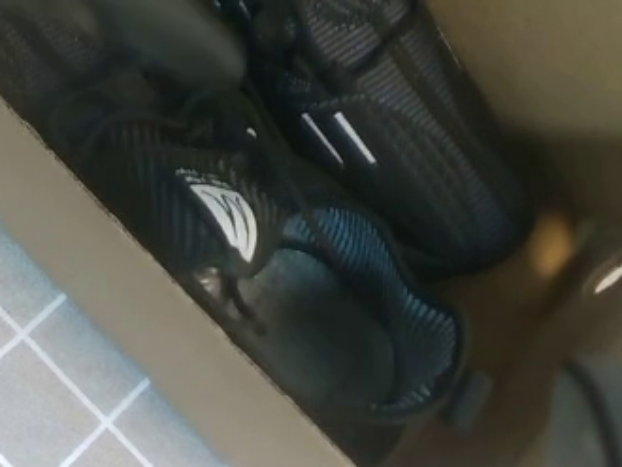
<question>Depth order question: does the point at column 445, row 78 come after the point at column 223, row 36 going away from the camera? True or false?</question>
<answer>true</answer>
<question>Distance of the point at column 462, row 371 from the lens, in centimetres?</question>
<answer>Looks like 39.9 cm.</answer>
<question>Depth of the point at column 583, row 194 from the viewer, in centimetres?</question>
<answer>Looks like 53.0 cm.</answer>
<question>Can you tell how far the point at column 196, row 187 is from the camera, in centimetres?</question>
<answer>Close to 37.7 cm.</answer>
